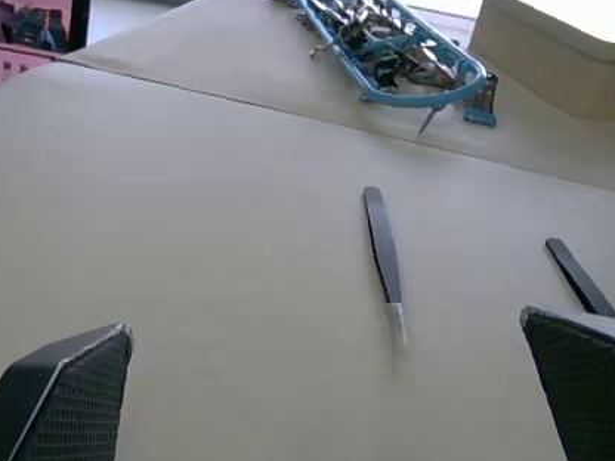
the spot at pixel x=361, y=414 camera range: 16.7 centimeters
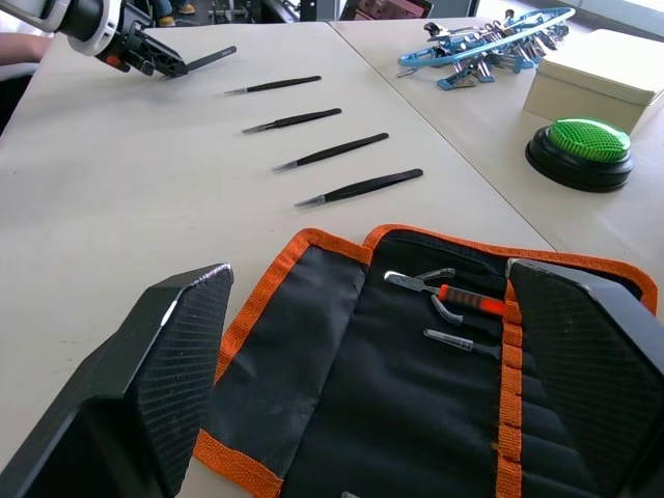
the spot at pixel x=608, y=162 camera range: 33.4 centimeters
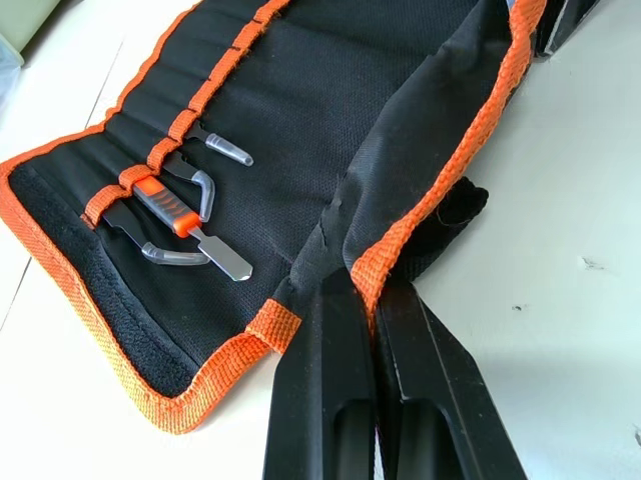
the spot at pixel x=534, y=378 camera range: 8.5 centimeters
